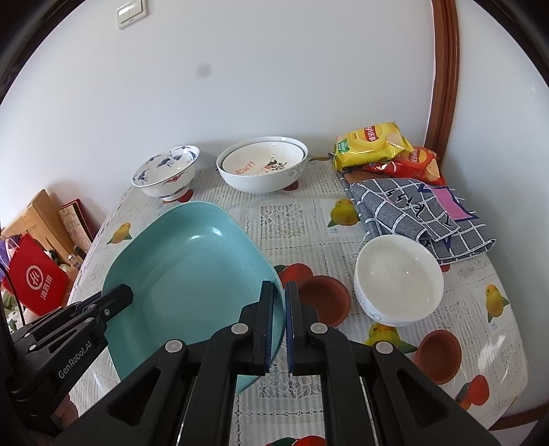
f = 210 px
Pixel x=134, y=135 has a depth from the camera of 45 centimeters.
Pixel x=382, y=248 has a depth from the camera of 26 centimeters.
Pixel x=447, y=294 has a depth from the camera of 24 centimeters.
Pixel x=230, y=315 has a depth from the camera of 13 centimeters.
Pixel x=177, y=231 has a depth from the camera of 16 centimeters.
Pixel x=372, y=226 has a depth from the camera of 32 centimeters.
